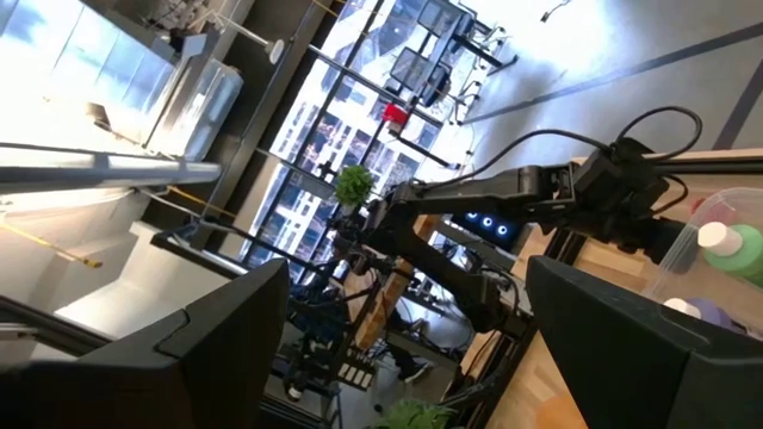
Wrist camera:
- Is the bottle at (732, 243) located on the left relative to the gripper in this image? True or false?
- False.
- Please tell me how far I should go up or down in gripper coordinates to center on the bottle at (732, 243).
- Down by 9.9 cm.
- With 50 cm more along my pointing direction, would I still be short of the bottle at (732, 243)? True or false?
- False.
